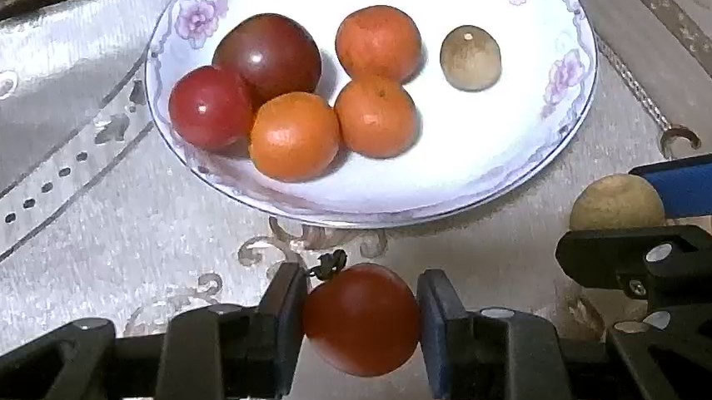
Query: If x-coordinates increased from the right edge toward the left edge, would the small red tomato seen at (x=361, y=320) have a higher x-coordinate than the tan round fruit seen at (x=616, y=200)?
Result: Yes.
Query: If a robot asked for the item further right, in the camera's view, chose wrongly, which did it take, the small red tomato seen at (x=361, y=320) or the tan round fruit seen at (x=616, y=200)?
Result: The small red tomato.
